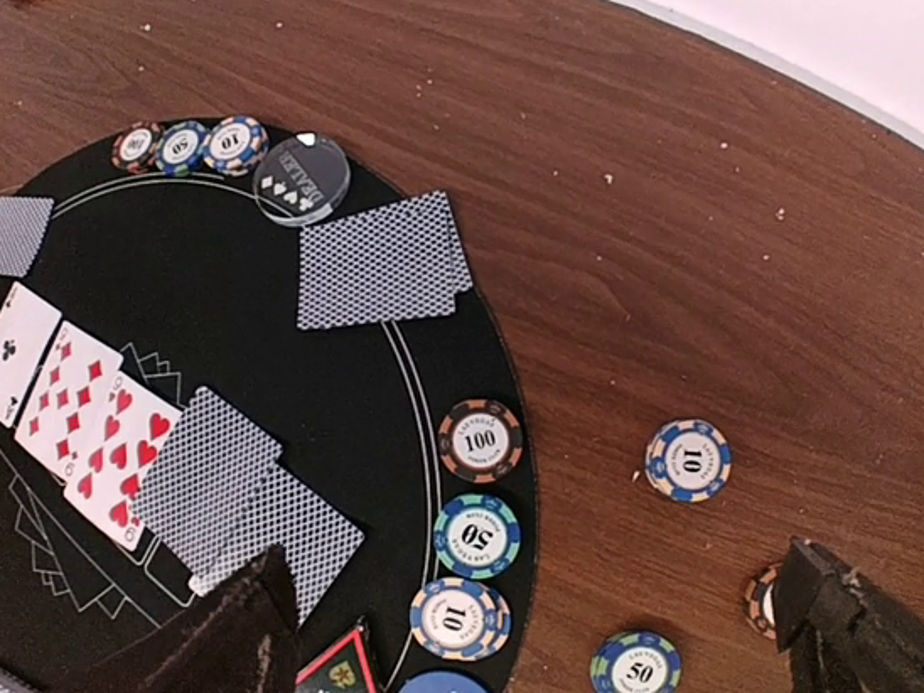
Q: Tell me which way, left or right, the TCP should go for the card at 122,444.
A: Left.
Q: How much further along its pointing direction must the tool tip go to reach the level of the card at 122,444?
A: 13.0 centimeters.
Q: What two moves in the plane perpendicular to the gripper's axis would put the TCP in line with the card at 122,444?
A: 22.7 centimeters left, then 9.3 centimeters down.
